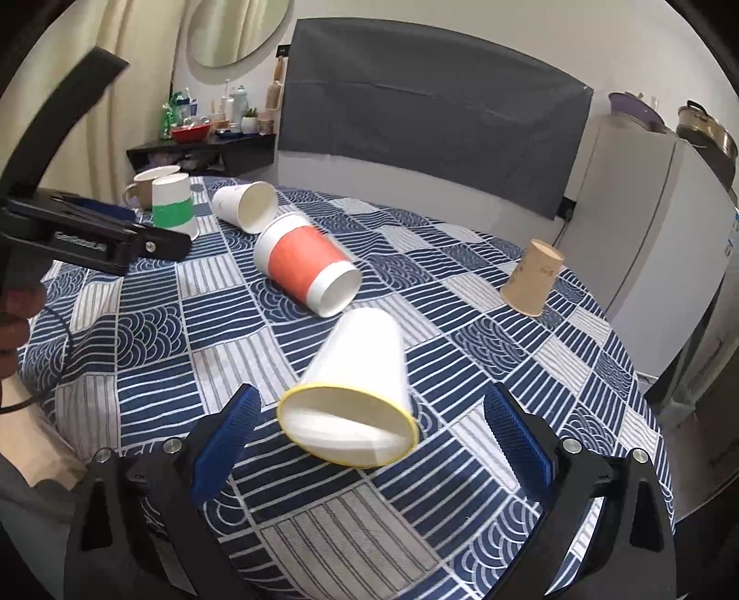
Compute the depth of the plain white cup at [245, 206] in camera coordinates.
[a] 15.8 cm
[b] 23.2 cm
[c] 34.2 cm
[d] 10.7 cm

[c]

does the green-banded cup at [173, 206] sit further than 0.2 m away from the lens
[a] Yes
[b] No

[a]

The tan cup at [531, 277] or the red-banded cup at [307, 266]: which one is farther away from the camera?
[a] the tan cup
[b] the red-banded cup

[a]

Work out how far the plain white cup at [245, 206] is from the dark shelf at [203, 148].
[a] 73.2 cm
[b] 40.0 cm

[a]

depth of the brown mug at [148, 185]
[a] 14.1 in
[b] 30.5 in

[a]

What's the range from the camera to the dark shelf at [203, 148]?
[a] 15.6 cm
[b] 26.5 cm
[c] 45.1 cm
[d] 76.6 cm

[d]

